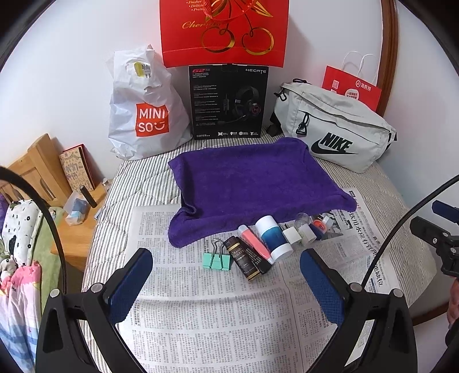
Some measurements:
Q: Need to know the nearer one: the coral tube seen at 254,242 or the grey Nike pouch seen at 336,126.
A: The coral tube.
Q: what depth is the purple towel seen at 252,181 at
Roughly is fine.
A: About 39 cm.
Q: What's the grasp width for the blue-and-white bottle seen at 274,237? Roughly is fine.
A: About 4 cm.
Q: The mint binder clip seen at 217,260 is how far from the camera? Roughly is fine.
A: About 27 cm.
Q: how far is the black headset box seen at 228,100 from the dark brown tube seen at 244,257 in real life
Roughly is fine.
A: About 40 cm.
